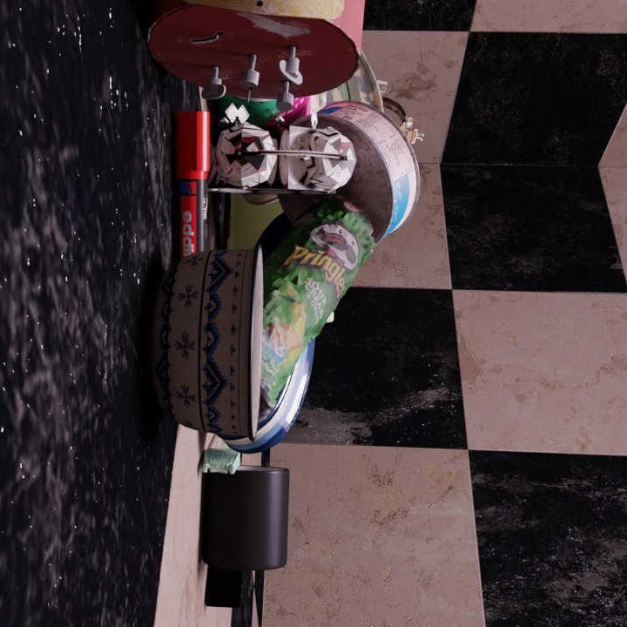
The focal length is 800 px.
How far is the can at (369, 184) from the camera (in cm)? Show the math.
Edge pixels: (351, 100), (294, 220)
True span across the line of sight ≈ 11.8 cm
Span in the image = √((351 − 294)² + (220 − 100)²) = 133 px
Distance = focal length × true span ÷ span in the image = 800 × 11.8 ÷ 133 = 71.0 cm
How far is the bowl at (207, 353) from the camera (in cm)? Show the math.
Edge pixels: (211, 250), (204, 432)
True span across the line of sight ≈ 10.7 cm
Span in the image = √((211 − 204)² + (432 − 250)²) = 182 px
Distance = focal length × true span ÷ span in the image = 800 × 10.7 ÷ 182 = 47.0 cm
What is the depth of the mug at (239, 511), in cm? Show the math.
Edge pixels: (245, 465), (245, 570)
True span across the line of sight ≈ 10.0 cm
Span in the image = 570 − 465 = 105 px
Distance = focal length × true span ÷ span in the image = 800 × 10.0 ÷ 105 = 76.2 cm
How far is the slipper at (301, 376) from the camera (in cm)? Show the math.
Edge pixels: (283, 212), (243, 453)
True span across the line of sight ≈ 22.9 cm
Span in the image = √((283 − 243)² + (453 − 212)²) = 244 px
Distance = focal length × true span ÷ span in the image = 800 × 22.9 ÷ 244 = 75.1 cm
